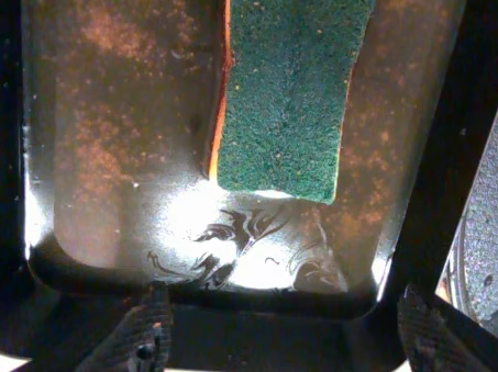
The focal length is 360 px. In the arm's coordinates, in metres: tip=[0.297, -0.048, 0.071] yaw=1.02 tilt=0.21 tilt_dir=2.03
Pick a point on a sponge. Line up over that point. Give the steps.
Sponge: at (296, 17)
Where the gripper would land: (265, 201)
Gap right in the image ≈ 0.009 m
Gap up in the image ≈ 0.077 m
Image right, in the arm's axes = (cos(yaw), sin(yaw)) = (cos(1.02), sin(1.02)) = (0.523, 0.852)
Image up, in the arm's axes = (-sin(yaw), cos(yaw)) = (-0.852, 0.523)
Move = gap right · image right + gap up · image up = 0.009 · (0.523, 0.852) + 0.077 · (-0.852, 0.523) = (-0.061, 0.048) m
New position = tip + move = (0.297, -0.048) + (-0.061, 0.048) = (0.236, 0.000) m
Distance to move = √((-0.061)² + 0.048²) = 0.078 m
Lined up already (within 0.02 m)? 0.078 ≥ 0.02, so no
